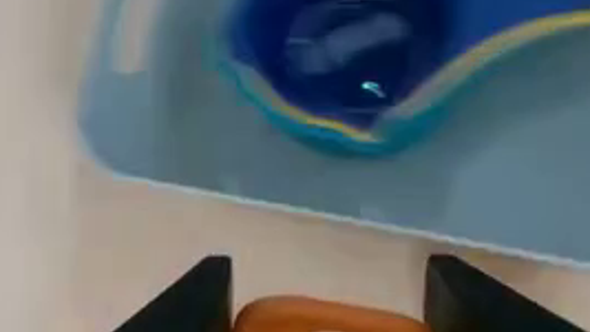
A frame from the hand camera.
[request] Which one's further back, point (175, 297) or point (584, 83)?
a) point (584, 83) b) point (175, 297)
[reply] a
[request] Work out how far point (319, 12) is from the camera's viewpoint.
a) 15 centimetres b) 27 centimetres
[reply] b
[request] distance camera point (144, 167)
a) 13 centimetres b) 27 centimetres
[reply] b
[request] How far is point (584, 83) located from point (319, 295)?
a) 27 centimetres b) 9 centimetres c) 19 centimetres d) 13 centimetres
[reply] d
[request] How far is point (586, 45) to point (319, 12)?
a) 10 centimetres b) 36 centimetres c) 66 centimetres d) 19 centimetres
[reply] a
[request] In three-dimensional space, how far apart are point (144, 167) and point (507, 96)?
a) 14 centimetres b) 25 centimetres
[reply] a
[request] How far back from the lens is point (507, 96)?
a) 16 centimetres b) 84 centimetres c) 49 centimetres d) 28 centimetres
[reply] d
